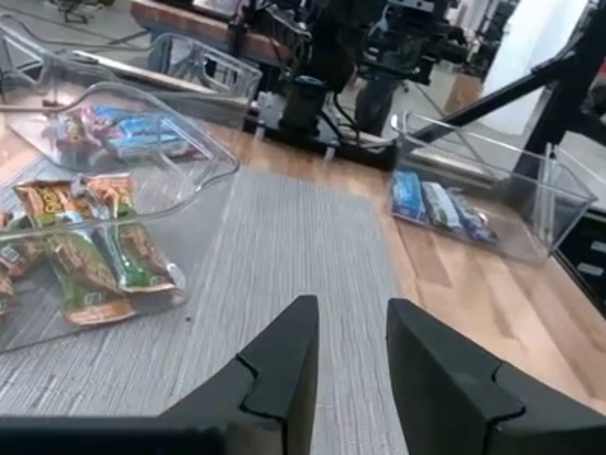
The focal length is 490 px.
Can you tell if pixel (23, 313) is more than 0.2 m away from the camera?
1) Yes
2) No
1) Yes
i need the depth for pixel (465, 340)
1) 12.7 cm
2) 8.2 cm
2) 8.2 cm
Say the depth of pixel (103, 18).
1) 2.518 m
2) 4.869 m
2) 4.869 m
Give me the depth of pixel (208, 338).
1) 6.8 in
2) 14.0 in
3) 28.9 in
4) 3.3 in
2) 14.0 in
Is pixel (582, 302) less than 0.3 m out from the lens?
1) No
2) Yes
1) No
